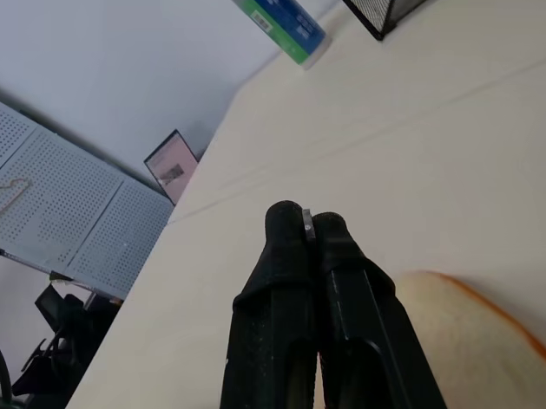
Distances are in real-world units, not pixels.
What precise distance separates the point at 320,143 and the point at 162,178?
3.225ft

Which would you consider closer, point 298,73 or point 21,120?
point 298,73

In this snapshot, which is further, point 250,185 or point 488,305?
point 250,185

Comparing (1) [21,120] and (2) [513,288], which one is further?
(1) [21,120]

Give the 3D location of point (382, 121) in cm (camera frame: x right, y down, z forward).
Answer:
(9.1, -6.9, 28.5)

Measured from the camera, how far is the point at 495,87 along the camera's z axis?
0.21 metres

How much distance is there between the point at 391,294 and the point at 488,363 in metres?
0.08

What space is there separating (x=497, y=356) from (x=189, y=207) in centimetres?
56.2

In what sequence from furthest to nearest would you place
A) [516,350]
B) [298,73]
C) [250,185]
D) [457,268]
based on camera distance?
1. [298,73]
2. [250,185]
3. [457,268]
4. [516,350]

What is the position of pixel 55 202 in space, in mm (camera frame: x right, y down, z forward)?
(-838, -8, 1316)

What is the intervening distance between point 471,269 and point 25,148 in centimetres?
154.3

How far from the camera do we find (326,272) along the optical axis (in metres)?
0.07

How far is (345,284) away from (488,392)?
8.8 cm

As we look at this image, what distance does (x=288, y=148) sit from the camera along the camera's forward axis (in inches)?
16.33

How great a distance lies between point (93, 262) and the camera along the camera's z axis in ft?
4.46

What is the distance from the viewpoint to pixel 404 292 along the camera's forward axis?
0.17m

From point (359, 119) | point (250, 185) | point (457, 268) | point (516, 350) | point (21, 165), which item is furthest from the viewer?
point (21, 165)

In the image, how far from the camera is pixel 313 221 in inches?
3.75

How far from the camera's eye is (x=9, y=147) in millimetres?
1256

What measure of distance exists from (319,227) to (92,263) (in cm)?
147.9

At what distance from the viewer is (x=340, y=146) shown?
12.44 inches

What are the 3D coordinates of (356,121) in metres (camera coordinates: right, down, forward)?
(0.078, -0.077, 0.321)

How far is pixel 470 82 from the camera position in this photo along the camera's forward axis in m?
0.23
